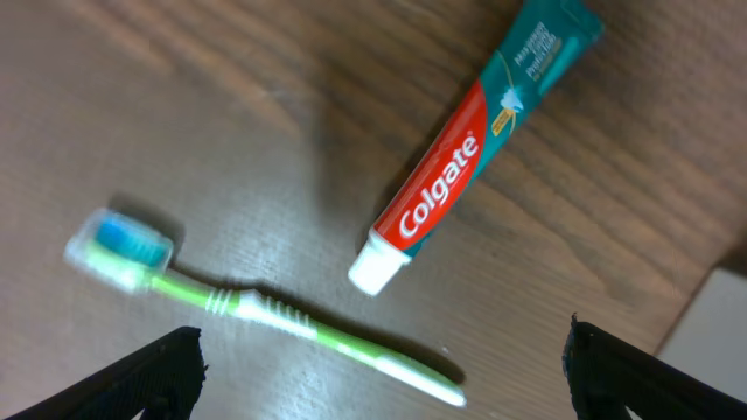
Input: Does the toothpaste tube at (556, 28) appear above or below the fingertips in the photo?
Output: Above
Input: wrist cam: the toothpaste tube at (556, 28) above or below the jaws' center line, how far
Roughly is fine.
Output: 7 centimeters up
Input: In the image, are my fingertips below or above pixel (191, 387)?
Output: Above
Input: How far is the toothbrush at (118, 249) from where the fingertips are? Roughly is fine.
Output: 13 centimeters
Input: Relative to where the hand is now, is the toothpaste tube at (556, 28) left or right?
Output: Right
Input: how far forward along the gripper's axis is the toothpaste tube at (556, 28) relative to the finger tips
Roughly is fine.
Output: 10 centimeters
